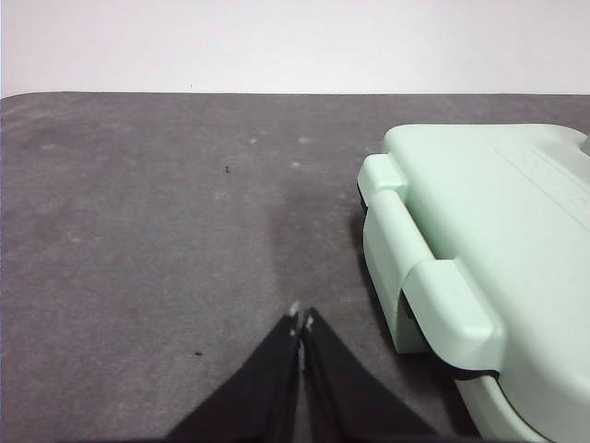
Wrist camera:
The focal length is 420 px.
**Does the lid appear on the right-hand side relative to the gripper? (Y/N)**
Y

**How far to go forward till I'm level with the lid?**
About 12.7 centimeters

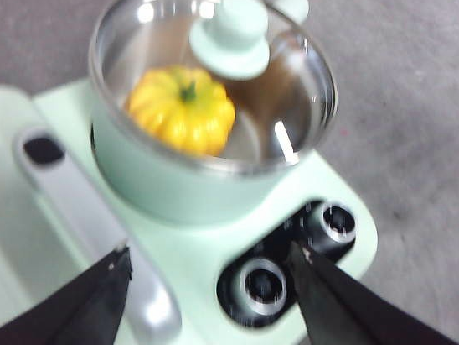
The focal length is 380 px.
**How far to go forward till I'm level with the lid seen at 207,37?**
About 12.6 centimeters

